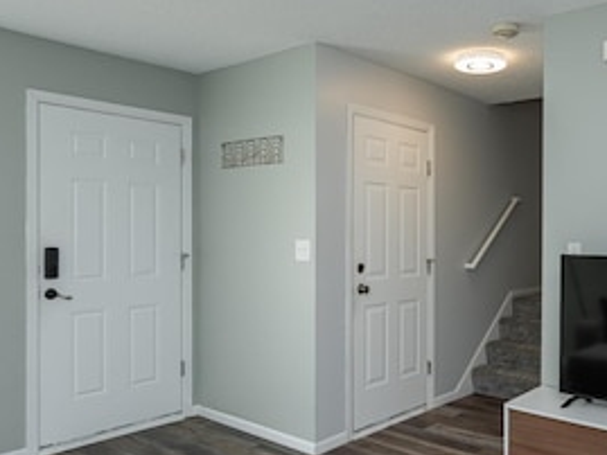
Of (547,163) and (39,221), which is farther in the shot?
(39,221)

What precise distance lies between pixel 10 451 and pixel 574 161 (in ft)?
11.5

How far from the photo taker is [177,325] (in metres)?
4.46

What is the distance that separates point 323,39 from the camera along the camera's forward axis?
3.62m

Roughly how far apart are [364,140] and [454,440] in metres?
2.02

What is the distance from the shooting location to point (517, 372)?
14.9 feet

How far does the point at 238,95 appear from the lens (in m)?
4.24

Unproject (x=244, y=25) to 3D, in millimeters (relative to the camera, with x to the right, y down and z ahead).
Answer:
(-286, -1108, 3458)

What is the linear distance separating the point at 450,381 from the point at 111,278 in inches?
99.9

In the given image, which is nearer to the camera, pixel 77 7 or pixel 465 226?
pixel 77 7

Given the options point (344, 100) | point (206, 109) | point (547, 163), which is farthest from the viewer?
point (206, 109)

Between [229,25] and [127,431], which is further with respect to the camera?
[127,431]

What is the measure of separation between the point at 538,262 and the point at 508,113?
4.69ft

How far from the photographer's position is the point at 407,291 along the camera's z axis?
4.27 metres

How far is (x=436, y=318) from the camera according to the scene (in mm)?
4443

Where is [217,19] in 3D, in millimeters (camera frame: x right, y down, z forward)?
(-418, -1108, 3371)

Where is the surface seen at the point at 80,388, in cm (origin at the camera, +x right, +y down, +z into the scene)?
(-133, 100, 402)

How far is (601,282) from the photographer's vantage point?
254cm

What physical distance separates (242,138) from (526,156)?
274cm

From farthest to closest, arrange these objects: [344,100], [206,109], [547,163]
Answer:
[206,109] → [344,100] → [547,163]

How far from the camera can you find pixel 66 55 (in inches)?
157

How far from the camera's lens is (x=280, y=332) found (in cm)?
387

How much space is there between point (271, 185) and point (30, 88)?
1461mm
